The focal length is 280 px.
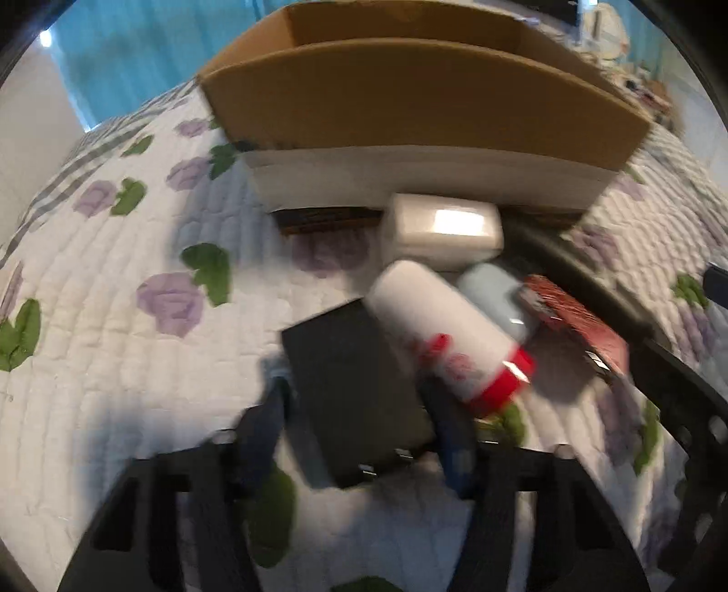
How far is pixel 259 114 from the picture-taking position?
7.7cm

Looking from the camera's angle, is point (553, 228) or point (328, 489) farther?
point (553, 228)

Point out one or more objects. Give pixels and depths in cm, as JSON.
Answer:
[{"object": "flowered quilt", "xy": [114, 319], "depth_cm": 9.6}, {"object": "white block", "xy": [444, 232], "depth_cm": 11.2}, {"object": "pale blue case", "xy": [496, 296], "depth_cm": 12.1}, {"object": "black power adapter", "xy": [355, 387], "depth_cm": 8.8}, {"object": "red cap", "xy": [498, 387], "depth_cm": 9.0}]

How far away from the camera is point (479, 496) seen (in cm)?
5.4

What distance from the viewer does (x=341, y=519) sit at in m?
0.084

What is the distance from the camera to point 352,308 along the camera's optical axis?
103mm

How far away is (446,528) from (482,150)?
0.152 metres

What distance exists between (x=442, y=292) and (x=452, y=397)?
0.043 m

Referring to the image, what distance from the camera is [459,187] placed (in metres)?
0.113

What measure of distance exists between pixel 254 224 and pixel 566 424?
0.205m

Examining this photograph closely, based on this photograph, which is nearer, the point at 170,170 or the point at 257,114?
the point at 257,114

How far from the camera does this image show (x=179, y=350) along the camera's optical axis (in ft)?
0.364

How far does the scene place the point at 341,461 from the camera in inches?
3.15

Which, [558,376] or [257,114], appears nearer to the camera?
[257,114]

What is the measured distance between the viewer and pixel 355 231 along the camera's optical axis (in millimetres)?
155

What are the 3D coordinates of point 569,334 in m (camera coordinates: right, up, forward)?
(0.096, -0.010, 0.097)

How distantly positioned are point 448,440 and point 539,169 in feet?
0.402

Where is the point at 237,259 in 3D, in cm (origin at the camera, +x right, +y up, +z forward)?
(-6.6, 3.0, 14.8)
